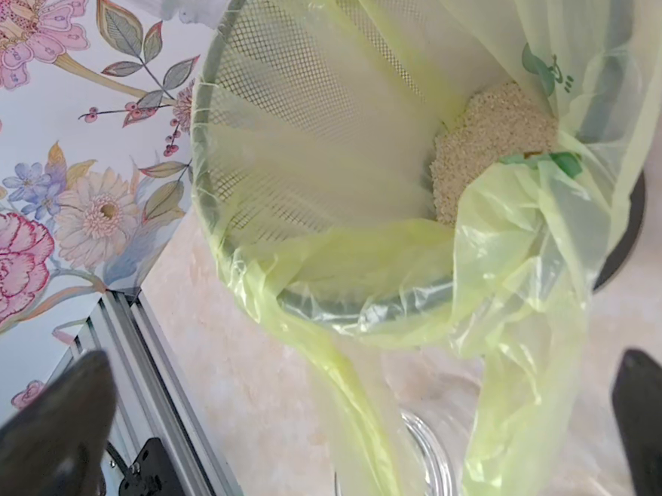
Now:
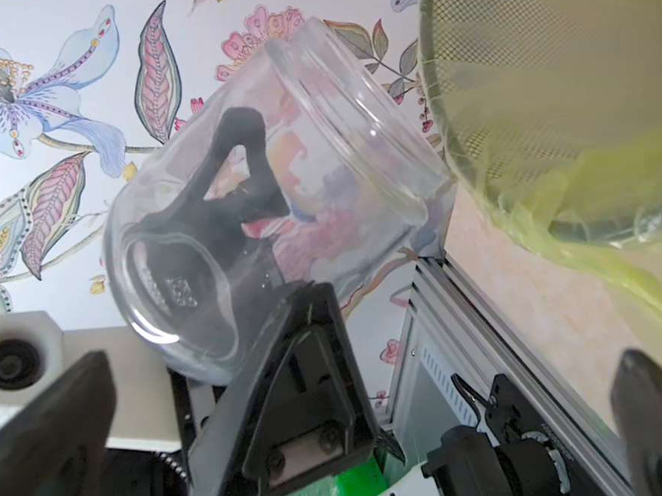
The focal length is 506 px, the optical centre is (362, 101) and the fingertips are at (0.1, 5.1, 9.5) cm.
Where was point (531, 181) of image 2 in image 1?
[271, 242]
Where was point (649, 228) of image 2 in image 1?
[372, 318]
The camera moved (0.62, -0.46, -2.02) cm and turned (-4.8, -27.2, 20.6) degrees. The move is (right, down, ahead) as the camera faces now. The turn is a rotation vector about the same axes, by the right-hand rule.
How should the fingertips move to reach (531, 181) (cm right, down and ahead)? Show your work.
Same point in image 1: (271, 242)
Lens distortion: small, but non-square pixels can throw off triangulation
Depth ≈ 25.7 cm
Right of the camera ≈ 8.6 cm
Down from the camera ≈ 3.8 cm
Offset = (right, down, depth) - fingertips = (8.6, 3.8, 25.7) - (0.1, 5.1, 9.5) = (8.5, -1.3, 16.2) cm
Between the fingers? no
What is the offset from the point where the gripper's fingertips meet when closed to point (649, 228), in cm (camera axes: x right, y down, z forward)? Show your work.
Same point in image 1: (372, 318)
Lens distortion: small, but non-square pixels can throw off triangulation
Depth ≈ 18.5 cm
Right of the camera ≈ 10.5 cm
Down from the camera ≈ 4.3 cm
Offset = (right, down, depth) - fingertips = (10.5, 4.3, 18.5) - (0.1, 5.1, 9.5) = (10.4, -0.8, 9.0) cm
Between the fingers? no
